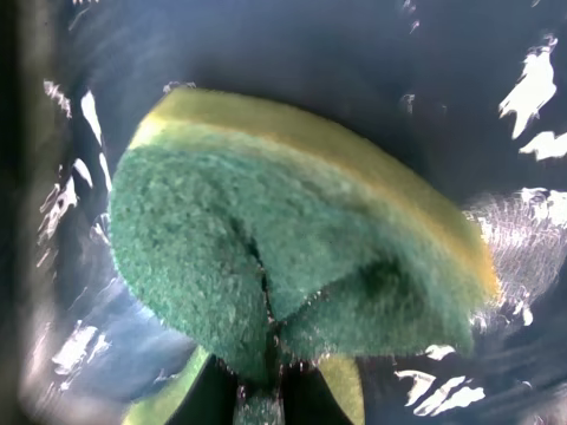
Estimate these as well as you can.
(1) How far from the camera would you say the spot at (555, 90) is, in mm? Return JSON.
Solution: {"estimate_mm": 76}
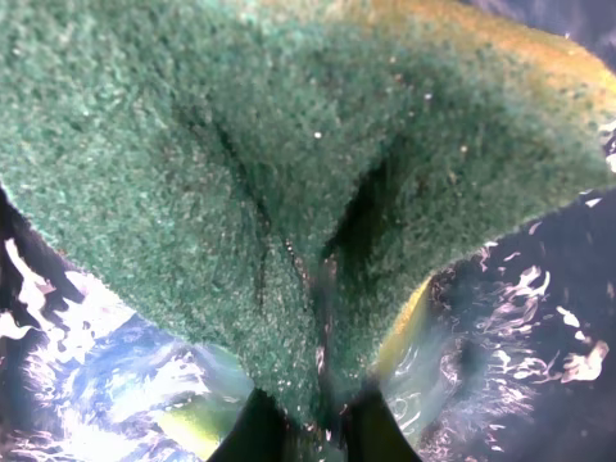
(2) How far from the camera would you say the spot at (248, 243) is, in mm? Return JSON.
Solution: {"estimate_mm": 73}
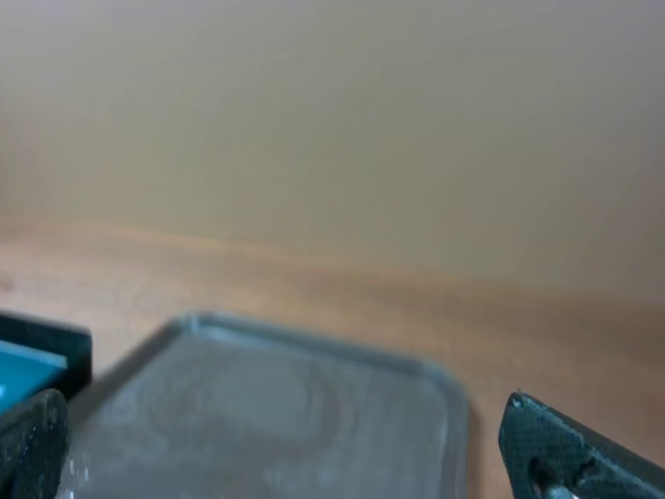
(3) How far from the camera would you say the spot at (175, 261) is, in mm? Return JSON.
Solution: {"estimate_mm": 630}
